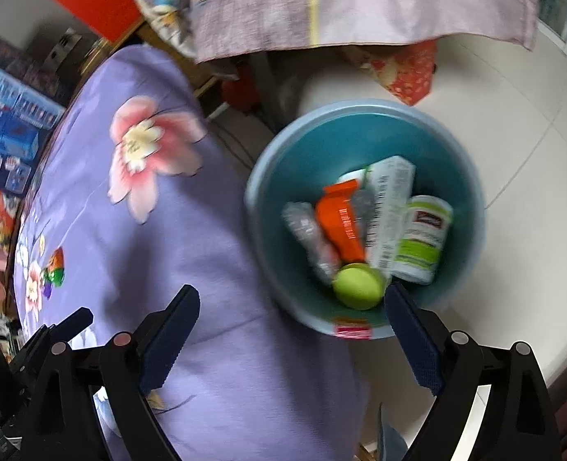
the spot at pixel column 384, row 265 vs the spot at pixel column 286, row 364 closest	The spot at pixel column 286, row 364.
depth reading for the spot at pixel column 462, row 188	0.198 m.
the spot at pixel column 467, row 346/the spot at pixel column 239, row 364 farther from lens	The spot at pixel column 239, row 364.
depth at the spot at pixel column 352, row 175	0.344 m.
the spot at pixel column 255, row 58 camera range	0.455 m.
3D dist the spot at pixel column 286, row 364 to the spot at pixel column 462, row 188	0.222 m.
